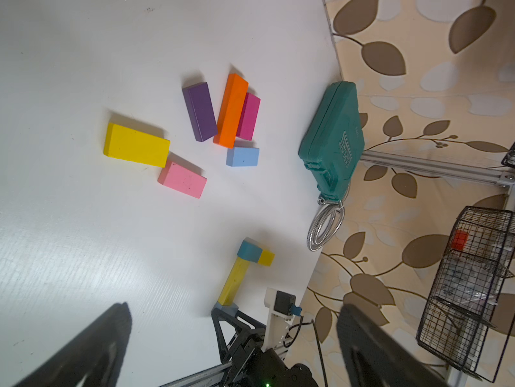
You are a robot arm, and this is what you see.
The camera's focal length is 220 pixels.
the small yellow block at 266,258 less than 54 cm from the end effector fingertips
Yes.
Is the teal block at 248,250 positioned to the left or right of the gripper in this frame?
Right, as far as I can tell.
Is the gripper going to be short of the teal block at 248,250 even after moving 10 cm in the direction it points?
Yes.
